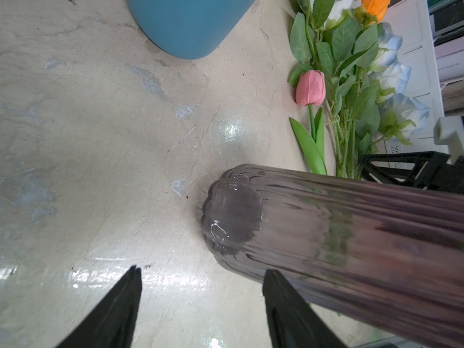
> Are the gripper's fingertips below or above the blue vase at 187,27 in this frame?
In the frame, the gripper's fingertips are below the blue vase at 187,27.
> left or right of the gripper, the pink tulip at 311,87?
For the pink tulip at 311,87, it's right.
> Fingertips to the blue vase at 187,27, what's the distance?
The fingertips are 16.2 cm from the blue vase at 187,27.
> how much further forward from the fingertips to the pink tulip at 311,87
That'd be 21.2 cm.
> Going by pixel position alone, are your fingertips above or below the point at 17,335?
The fingertips appear above the point at 17,335 in the frame.
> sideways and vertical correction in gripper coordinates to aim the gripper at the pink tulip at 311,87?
The in-plane displacement from the gripper axis to the pink tulip at 311,87 amounts to 14.1 cm to the right and 6.2 cm up.
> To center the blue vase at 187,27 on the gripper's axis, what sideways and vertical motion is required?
The alignment correction needed for the blue vase at 187,27 in the gripper's own frame is 1.3 cm to the left and 11.2 cm up.
